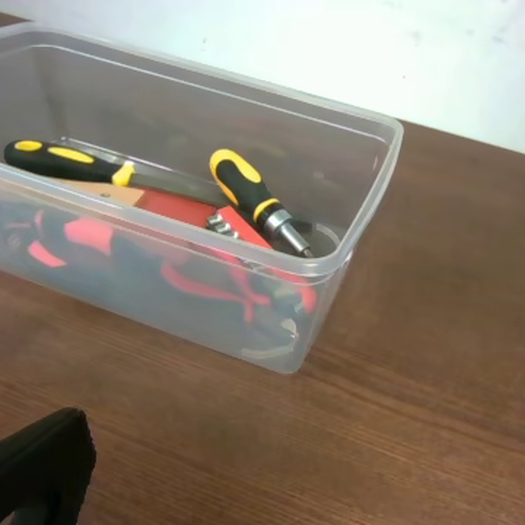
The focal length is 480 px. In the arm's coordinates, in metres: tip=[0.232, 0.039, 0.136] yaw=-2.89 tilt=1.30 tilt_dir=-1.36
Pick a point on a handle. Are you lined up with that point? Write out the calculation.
Handle: pixel (56, 161)
Spot straight below the gripper: below the picture
Gap right in the picture ≈ -0.195 m
Gap up in the picture ≈ 0.282 m
Picture right, in the arm's axes = (cos(yaw), sin(yaw)) = (cos(-2.89), sin(-2.89)) = (-0.969, -0.249)
Picture up, in the arm's axes = (-sin(yaw), cos(yaw)) = (0.249, -0.969)
Move = gap right × picture right + gap up × picture up = -0.195 × (-0.969, -0.249) + 0.282 × (0.249, -0.969) = (0.259, -0.225) m
Target = tip + move = (0.232, 0.039) + (0.259, -0.225) = (0.491, -0.186) m
Distance to move = √(0.259² + (-0.225)²) = 0.343 m
Lined up (within 0.02 m)? 0.343 ≥ 0.02, so no
